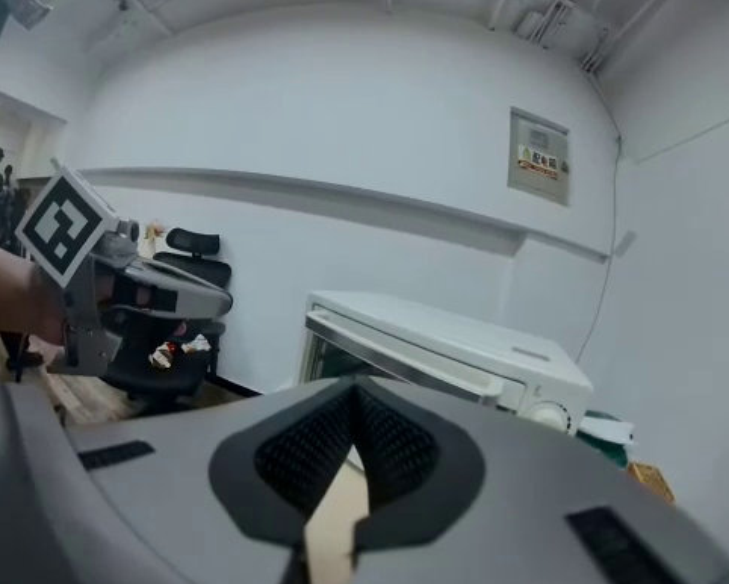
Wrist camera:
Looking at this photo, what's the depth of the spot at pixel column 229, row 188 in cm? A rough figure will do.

~128 cm

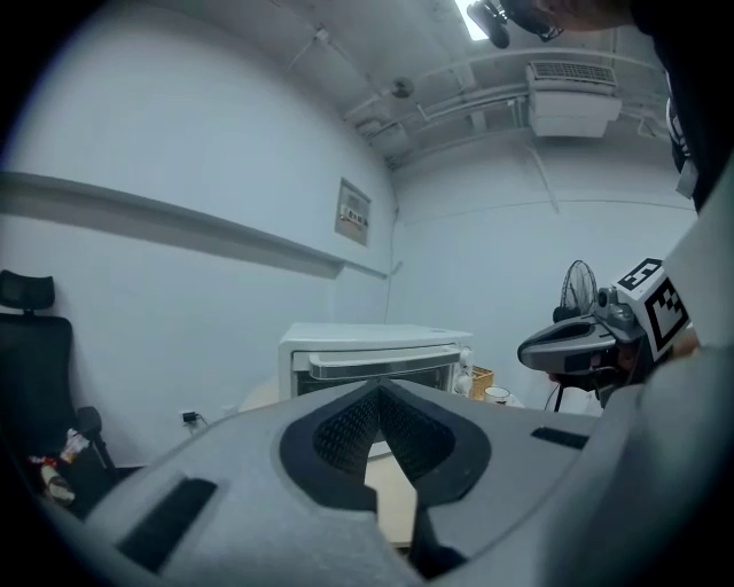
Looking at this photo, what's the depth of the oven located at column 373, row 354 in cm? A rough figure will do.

~27 cm

